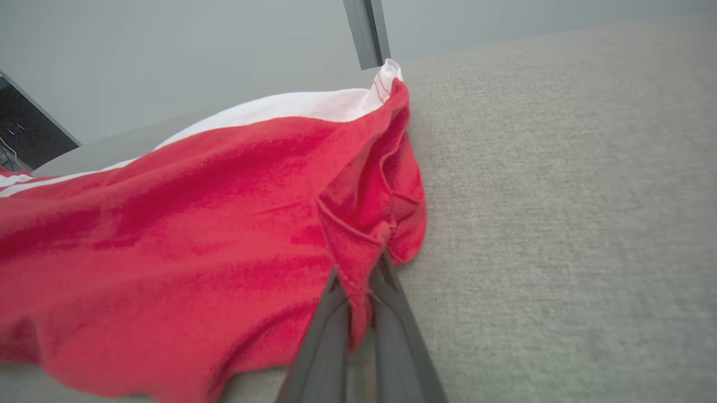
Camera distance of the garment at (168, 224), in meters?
0.144 m

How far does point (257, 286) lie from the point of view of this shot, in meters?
0.106 m

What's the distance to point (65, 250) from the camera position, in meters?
0.147 m

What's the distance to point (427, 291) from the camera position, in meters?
0.094 m

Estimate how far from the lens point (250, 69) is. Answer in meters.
0.618 m

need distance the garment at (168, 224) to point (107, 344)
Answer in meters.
0.061 m

